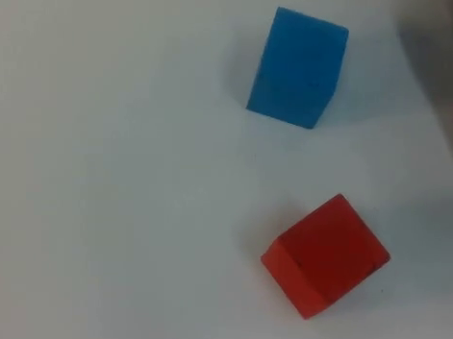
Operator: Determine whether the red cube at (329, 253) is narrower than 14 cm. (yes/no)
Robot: Yes
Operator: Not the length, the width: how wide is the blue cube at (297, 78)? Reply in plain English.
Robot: I'd put it at 5 cm.
